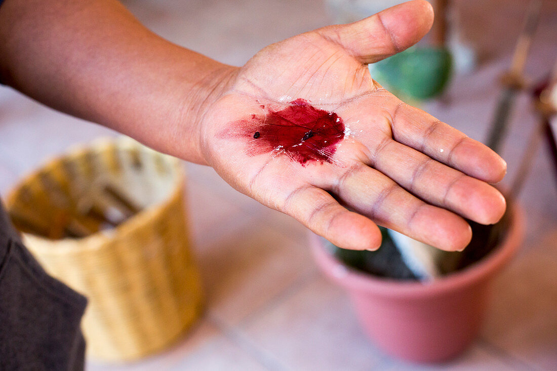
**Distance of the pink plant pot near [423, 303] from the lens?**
989 millimetres

